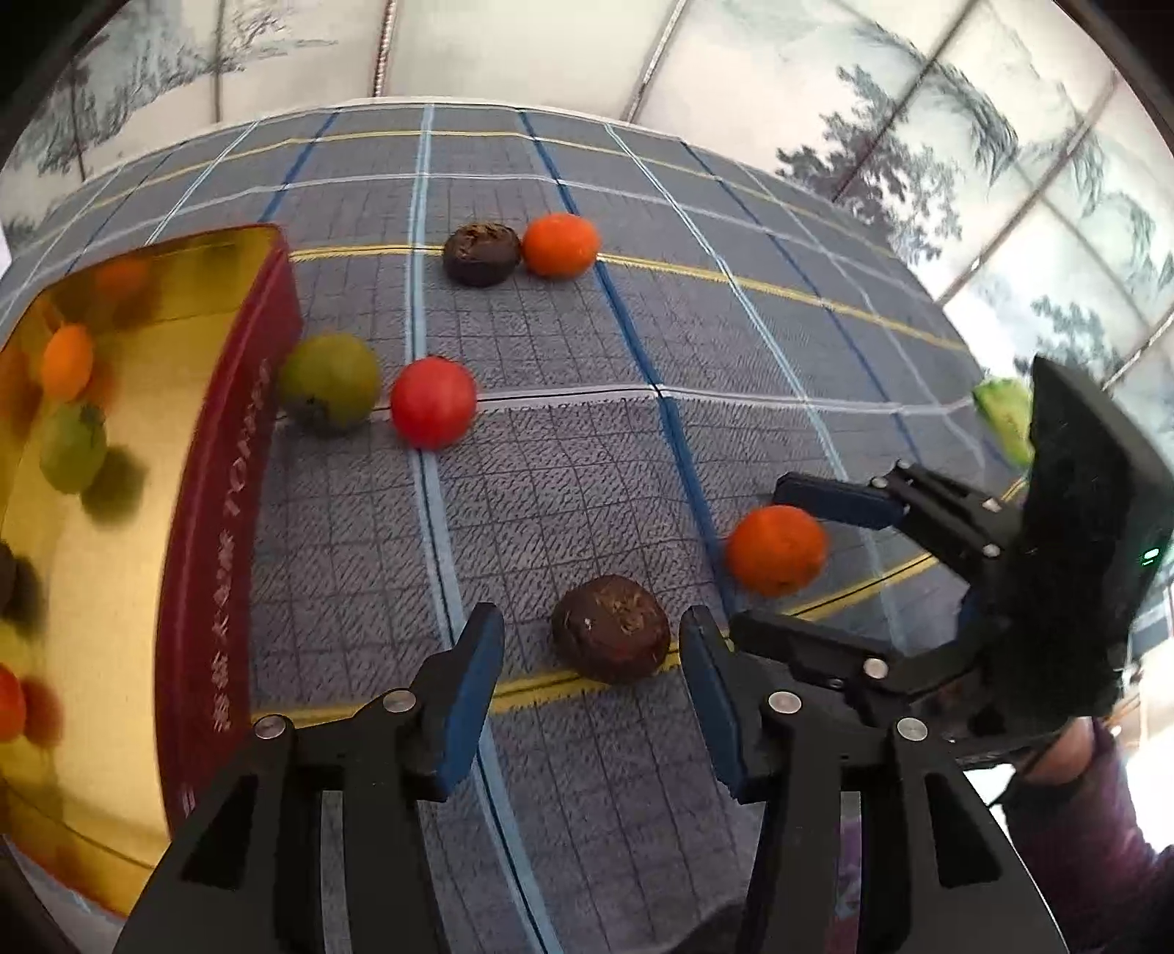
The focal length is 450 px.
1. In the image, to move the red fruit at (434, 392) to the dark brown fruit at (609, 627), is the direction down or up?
Down.
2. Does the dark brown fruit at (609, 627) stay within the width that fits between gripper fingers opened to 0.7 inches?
No.
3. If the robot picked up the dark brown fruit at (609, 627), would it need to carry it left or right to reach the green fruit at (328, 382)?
Left.
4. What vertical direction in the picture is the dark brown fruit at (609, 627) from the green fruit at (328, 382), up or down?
Down.
